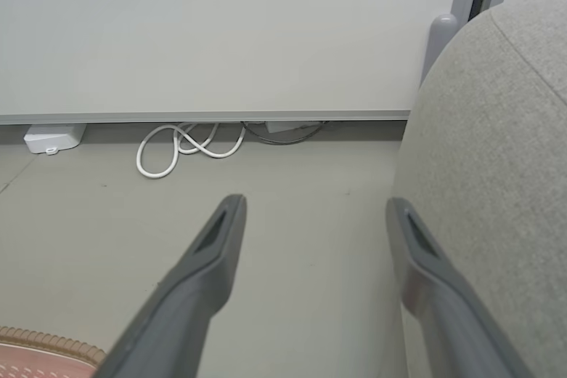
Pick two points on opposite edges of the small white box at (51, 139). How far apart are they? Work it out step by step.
Actual size ≈ 10.3 cm
Endpoints: (23, 139), (80, 139)
Size in the image = 80 - 23 = 57 px
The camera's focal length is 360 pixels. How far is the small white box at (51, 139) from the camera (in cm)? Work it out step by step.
Distance from the camera = focal length × actual size / size in the image = 360 × 10.3 / 57 = 65.1 cm
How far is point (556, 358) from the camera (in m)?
0.11
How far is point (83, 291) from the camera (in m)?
0.47
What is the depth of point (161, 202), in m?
0.58
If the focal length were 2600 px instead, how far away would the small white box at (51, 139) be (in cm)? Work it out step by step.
Distance from the camera = focal length × actual size / size in the image = 2600 × 10.3 / 57 = 469.8 cm
